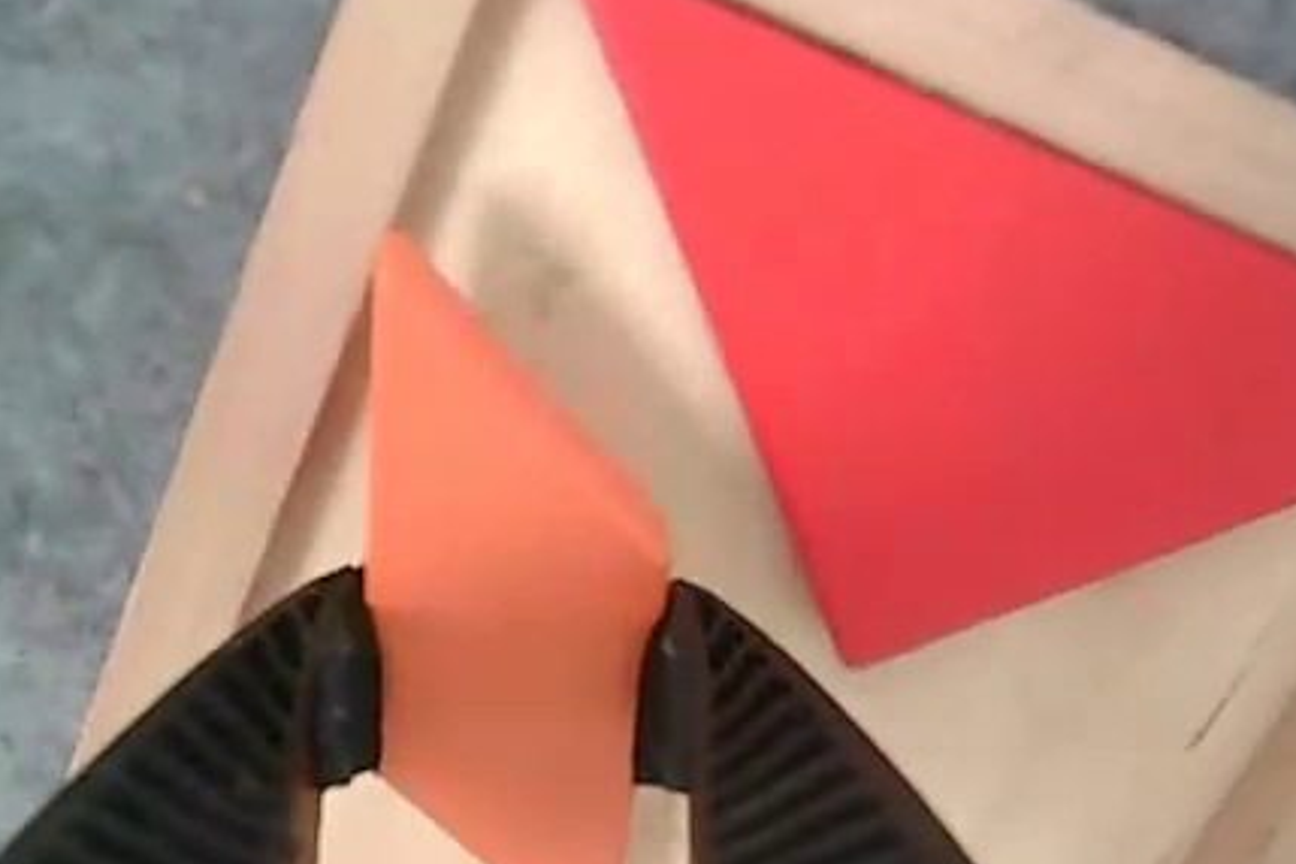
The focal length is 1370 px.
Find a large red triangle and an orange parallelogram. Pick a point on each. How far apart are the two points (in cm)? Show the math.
Large red triangle: pixel (977, 333), depth ≈ 12.1 cm
Orange parallelogram: pixel (490, 563), depth ≈ 11.4 cm
Difference in the image plane ≈ 4.7 cm
Depth difference = 12.1 − 11.4 = 0.7 cm
Distance = √(difference in the image plane² + depth difference²) = √(4.7² + 0.7²) = 4.8 cm
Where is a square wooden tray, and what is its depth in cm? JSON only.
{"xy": [385, 74], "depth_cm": 11.3}
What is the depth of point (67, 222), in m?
0.128
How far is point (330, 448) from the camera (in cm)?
12.7
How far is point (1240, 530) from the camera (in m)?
0.134
